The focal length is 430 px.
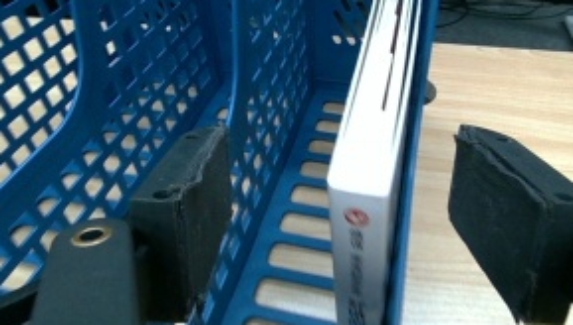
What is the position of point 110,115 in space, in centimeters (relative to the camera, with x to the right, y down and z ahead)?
(-9.8, -2.6, 24.3)

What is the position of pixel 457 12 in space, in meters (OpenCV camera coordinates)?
(0.712, -0.625, 1.737)

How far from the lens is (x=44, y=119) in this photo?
30.3 centimetres

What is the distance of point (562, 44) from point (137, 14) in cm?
170.2

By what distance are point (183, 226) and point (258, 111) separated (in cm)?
16.0

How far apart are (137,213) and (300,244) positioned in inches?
7.42

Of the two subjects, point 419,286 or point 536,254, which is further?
point 419,286

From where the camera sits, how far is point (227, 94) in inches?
14.25

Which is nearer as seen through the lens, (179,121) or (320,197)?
(320,197)

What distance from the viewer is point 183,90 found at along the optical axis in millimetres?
316

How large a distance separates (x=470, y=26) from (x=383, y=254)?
1763mm

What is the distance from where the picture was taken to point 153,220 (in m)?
0.07

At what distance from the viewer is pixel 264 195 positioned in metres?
0.27

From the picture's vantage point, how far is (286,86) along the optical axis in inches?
10.76

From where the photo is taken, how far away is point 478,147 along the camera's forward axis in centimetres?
9.0

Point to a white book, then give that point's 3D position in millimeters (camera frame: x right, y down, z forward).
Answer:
(377, 163), at (24, 0, 113)

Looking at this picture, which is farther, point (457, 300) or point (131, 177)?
point (131, 177)

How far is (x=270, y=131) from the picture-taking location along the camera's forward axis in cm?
25.7
